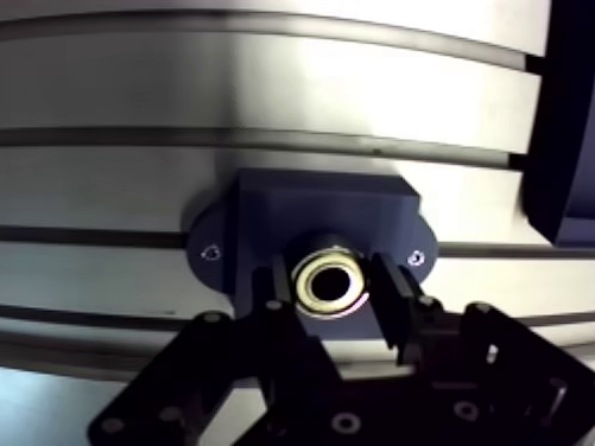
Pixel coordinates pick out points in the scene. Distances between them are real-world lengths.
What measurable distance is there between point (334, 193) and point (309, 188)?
0.01 m

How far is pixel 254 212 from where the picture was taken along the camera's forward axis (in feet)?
0.58

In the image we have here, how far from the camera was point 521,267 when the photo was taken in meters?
0.24

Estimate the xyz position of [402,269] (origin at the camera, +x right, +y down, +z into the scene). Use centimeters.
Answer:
(4.0, 1.8, 17.2)

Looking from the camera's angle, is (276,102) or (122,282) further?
(122,282)

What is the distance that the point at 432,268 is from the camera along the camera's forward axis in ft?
0.75

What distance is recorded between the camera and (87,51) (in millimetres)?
165

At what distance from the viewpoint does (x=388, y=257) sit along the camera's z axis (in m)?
0.17

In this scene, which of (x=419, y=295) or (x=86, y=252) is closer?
(x=419, y=295)

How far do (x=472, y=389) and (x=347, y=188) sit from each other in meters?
0.11

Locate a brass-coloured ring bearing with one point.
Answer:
(303, 285)

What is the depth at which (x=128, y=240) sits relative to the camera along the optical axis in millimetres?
208

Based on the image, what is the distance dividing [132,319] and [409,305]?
0.505 ft

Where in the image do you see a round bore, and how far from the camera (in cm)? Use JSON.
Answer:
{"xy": [330, 285], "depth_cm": 18.5}

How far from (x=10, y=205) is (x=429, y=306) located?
18.9 cm

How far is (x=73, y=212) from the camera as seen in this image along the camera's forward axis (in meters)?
0.19

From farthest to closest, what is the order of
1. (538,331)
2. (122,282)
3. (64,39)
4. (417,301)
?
1. (538,331)
2. (122,282)
3. (64,39)
4. (417,301)

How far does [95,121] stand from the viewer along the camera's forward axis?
177mm

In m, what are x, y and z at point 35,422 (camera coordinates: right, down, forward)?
(-0.163, 0.128, 0.233)
